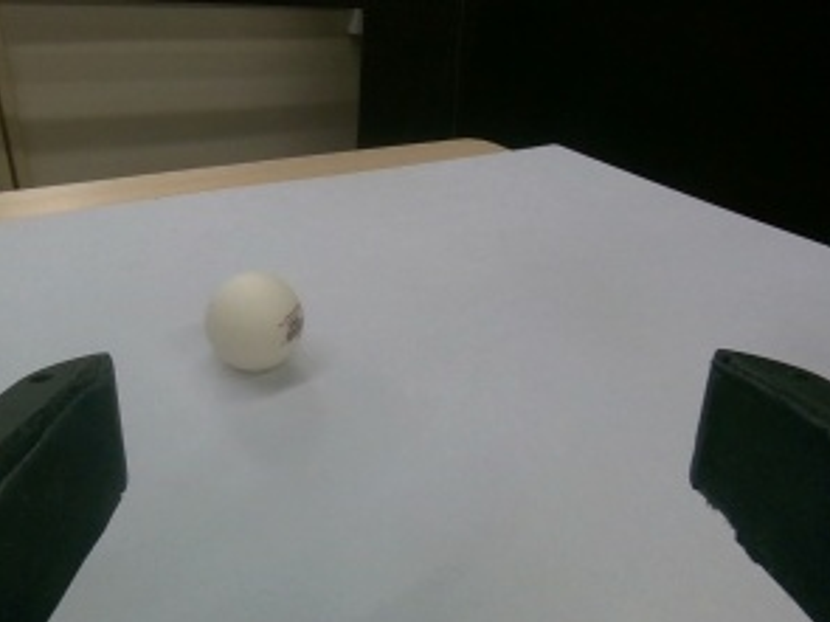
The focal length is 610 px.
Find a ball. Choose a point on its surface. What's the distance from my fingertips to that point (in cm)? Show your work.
Where the fingertips would meet: pixel (398, 378), depth ≈ 11.4 cm
Ball: pixel (254, 322), depth ≈ 23.3 cm
Ahead = object depth − fingertip depth = 23.3 − 11.4 = 11.9 cm
Right of the fingertips ≈ -4.4 cm
Down from the fingertips ≈ -1.4 cm
Distance = √(ahead² + right² + down²) = √(11.9² + (-4.4)² + (-1.4)²) = 12.8 cm
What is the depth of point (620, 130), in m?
1.016
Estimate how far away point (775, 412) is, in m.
0.069
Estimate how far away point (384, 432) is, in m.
0.232
